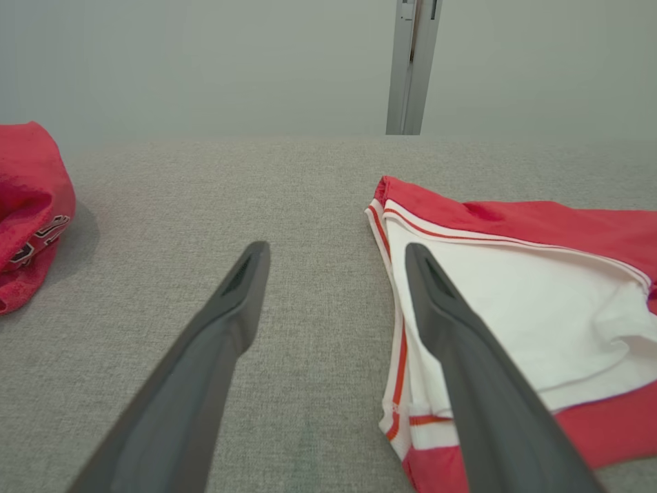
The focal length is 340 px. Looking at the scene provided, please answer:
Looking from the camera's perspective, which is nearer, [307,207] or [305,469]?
[305,469]

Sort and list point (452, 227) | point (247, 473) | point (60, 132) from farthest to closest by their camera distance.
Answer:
point (60, 132) → point (452, 227) → point (247, 473)

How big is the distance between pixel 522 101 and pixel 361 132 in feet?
1.134

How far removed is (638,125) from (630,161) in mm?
551

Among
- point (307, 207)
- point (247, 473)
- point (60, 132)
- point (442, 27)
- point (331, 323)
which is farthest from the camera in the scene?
point (60, 132)

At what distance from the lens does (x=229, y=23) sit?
0.607 metres

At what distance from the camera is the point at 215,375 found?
6.9 centimetres

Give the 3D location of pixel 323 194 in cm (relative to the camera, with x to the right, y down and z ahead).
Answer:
(-0.4, -4.8, 30.4)

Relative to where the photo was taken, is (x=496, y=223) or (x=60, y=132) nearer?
(x=496, y=223)

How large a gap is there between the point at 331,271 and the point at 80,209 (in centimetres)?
24.9

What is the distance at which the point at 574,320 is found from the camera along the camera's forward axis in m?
0.187

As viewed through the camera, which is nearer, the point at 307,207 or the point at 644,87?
the point at 307,207

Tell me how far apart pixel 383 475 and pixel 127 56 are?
2.647ft

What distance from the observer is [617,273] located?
0.191 meters

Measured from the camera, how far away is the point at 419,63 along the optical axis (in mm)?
658

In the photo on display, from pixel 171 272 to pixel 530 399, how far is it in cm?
22.8

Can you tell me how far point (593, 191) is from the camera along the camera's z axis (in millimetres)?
306

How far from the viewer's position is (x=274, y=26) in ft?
2.010

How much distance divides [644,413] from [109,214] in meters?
0.383

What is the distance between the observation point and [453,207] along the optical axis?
252 mm

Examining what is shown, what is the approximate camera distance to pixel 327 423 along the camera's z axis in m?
0.165

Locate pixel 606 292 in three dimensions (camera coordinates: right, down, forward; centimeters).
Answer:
(16.0, 2.6, 19.2)

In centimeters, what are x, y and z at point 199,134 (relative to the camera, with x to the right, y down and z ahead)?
(-29.1, -25.3, 74.5)
